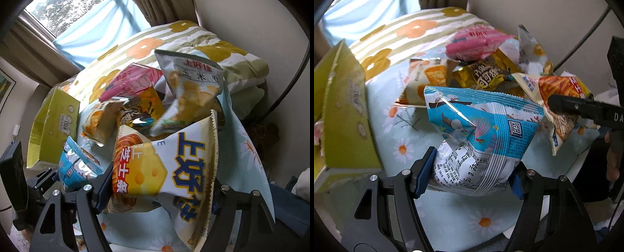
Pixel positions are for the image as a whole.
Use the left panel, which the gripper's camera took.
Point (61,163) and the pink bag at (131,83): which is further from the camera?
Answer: It would be the pink bag at (131,83).
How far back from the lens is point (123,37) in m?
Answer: Estimated at 1.048 m.
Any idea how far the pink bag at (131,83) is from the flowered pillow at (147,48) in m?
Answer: Straight line: 0.712 m.
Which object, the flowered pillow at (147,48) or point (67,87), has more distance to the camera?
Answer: That would be point (67,87).
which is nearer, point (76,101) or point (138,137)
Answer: The closer one is point (138,137).
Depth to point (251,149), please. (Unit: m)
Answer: 0.104 m or so.
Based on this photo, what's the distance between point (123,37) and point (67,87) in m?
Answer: Approximately 0.902 m.
